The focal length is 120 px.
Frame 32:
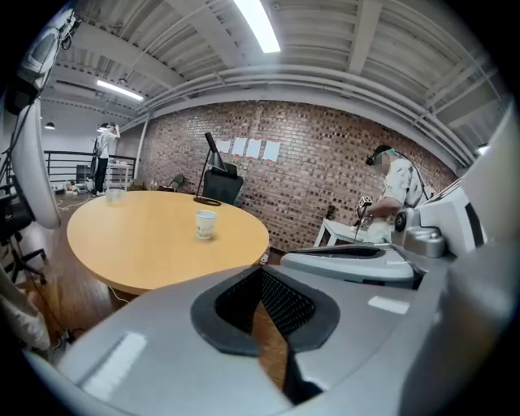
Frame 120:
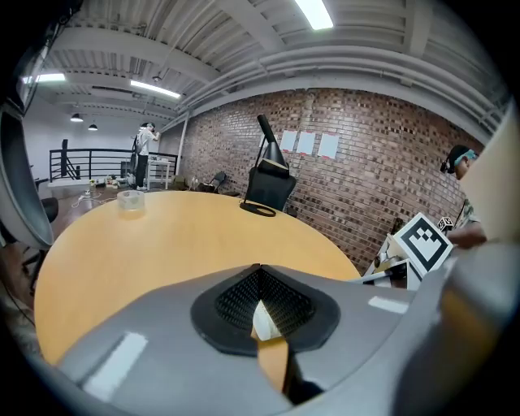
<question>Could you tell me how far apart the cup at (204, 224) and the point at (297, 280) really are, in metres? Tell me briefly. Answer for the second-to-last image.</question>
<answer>Close to 0.39 m.</answer>
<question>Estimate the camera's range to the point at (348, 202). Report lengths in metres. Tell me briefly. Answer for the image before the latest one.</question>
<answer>1.50 m or so.</answer>
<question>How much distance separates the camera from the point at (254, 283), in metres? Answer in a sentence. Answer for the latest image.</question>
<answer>It's about 0.09 m away.</answer>
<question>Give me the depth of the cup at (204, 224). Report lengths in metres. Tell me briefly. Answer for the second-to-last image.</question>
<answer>About 0.40 m.</answer>
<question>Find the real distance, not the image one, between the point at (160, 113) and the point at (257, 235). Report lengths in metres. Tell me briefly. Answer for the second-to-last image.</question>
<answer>Estimated: 4.68 m.</answer>
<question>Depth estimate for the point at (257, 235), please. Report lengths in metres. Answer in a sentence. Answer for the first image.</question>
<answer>It's 0.56 m away.</answer>
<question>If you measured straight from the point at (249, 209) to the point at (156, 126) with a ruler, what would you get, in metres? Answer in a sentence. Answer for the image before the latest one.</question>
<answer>It's about 3.88 m.</answer>
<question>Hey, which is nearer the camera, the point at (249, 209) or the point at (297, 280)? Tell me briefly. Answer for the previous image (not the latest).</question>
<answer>the point at (297, 280)</answer>
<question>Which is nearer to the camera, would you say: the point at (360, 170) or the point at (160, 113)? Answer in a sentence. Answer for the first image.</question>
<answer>It's the point at (360, 170).</answer>
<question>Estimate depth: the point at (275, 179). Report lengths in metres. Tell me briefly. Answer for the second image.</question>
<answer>About 1.29 m.</answer>
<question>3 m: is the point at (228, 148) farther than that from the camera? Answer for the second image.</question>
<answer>No.</answer>
